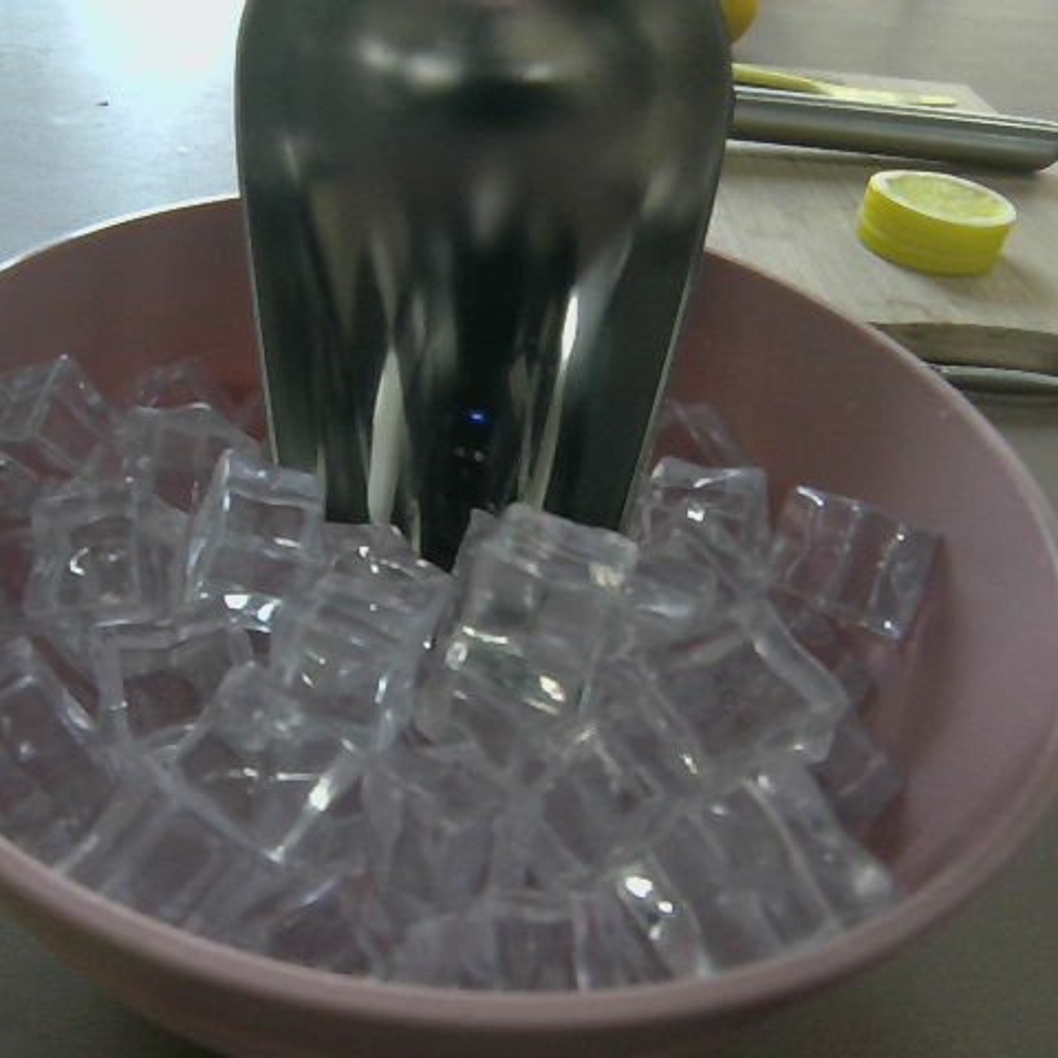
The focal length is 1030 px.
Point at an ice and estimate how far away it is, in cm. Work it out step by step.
Location: (832, 541)
Edges: (777, 531), (924, 590)
Size in the image = √((924 − 777)² + (590 − 531)²) = 158 px
True size ≈ 3.0 cm
Depth = focal length × true size / size in the image = 1030 × 3.0 / 158 = 19.6 cm
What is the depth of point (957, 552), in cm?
18.6
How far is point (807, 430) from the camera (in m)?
0.23
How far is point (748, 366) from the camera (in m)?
0.23
